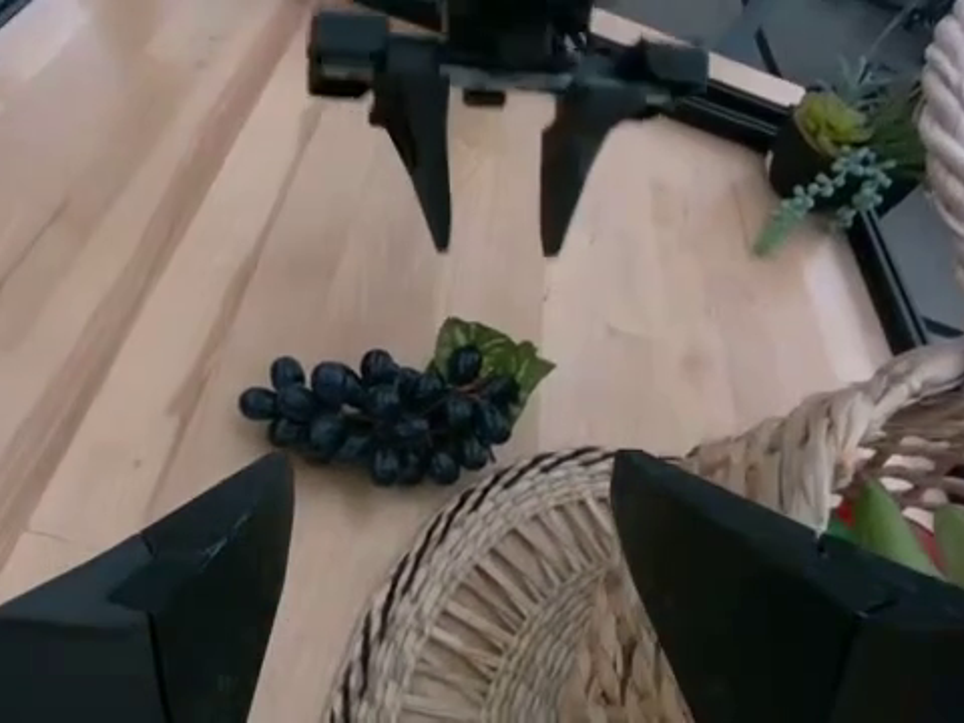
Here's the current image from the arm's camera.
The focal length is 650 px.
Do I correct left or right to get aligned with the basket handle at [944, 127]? right
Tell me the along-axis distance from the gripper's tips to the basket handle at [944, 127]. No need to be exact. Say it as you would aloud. nine centimetres
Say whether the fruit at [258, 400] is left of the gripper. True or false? true
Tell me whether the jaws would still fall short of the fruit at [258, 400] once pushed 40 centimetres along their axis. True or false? false
